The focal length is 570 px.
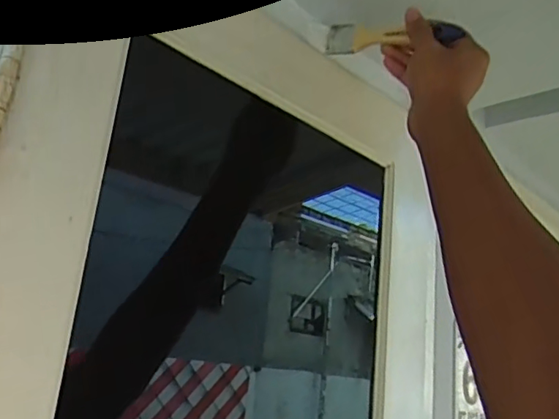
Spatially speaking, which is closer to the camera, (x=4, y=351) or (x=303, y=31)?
(x=4, y=351)

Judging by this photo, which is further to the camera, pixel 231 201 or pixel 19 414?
pixel 231 201

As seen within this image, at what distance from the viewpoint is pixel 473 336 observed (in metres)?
0.37

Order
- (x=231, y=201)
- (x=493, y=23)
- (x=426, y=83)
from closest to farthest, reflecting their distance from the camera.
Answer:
(x=426, y=83) < (x=231, y=201) < (x=493, y=23)

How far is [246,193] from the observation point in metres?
0.71

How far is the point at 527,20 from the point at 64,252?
0.90 meters

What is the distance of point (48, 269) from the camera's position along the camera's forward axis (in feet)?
1.24

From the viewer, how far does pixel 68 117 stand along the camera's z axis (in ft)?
1.31

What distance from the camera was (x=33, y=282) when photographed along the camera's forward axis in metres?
0.37

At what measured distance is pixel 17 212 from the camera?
1.201ft

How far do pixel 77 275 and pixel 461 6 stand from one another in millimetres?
997

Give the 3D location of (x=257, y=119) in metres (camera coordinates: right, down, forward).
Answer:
(-0.027, -0.111, 0.693)

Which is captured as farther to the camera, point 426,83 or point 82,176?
point 426,83

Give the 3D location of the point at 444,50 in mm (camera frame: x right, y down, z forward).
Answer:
(157, -152, 539)

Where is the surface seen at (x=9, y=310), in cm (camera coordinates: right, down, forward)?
(-17.0, 6.4, 35.5)

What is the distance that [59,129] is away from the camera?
39.4 centimetres

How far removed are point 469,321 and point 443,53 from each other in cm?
27.8

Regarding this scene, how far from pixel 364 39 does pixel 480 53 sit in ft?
0.41

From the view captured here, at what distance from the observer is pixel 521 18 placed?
3.250 feet

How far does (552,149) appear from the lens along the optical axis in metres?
1.29

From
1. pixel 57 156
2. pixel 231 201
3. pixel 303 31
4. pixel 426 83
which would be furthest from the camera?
pixel 231 201

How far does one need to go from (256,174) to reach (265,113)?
0.252 feet

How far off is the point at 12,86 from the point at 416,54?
14.19 inches
